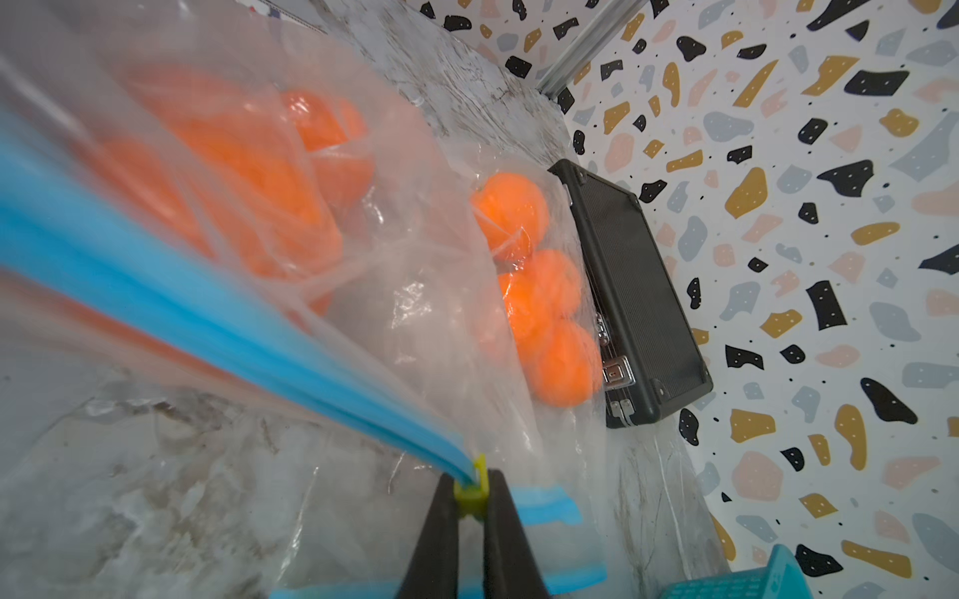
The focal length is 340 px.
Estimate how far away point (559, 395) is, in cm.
27.4
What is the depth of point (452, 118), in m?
0.398
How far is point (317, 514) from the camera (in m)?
0.180
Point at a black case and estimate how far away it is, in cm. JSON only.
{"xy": [654, 367], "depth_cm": 35.6}
